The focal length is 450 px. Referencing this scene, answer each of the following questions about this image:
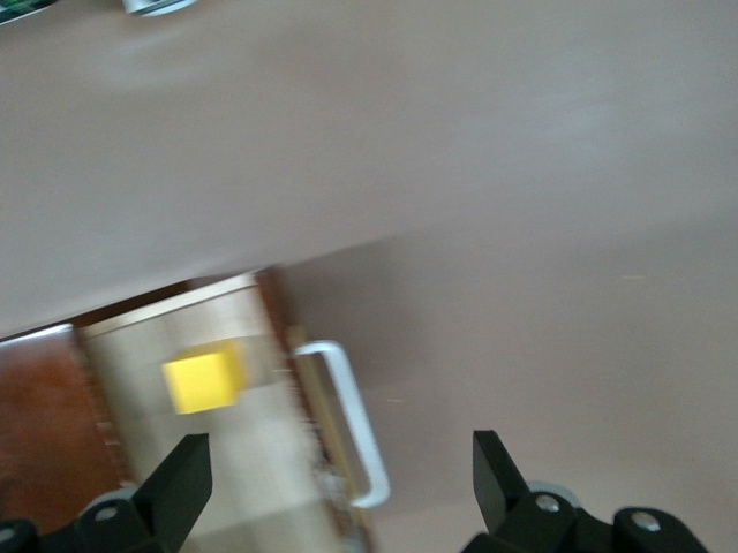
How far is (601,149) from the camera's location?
1.599ft

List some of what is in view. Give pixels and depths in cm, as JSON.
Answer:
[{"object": "block", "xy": [202, 381], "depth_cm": 39.4}, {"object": "handle", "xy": [356, 421], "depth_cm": 42.2}, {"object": "tray", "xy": [247, 472], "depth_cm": 44.2}]

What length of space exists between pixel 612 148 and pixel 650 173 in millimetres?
51

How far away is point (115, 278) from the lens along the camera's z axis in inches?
21.69

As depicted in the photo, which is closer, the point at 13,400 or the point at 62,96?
the point at 13,400

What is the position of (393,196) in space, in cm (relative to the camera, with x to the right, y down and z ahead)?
(2.5, -9.4, 51.2)

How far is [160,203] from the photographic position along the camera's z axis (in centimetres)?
53.2

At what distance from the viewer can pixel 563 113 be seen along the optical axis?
19.07 inches

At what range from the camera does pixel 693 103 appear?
0.473m

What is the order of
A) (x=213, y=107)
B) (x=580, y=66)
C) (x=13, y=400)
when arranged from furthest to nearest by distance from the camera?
(x=213, y=107) > (x=580, y=66) > (x=13, y=400)

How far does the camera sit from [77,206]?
1.772 ft

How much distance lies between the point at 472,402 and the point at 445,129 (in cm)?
32.5

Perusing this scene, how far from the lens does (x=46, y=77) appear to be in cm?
51.7

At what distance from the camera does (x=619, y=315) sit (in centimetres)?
51.5

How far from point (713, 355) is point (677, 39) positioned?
35.3cm

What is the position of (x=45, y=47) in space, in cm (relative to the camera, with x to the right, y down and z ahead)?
(-37.7, -26.7, 51.2)

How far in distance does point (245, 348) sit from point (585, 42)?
475 millimetres

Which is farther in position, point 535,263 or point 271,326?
point 535,263
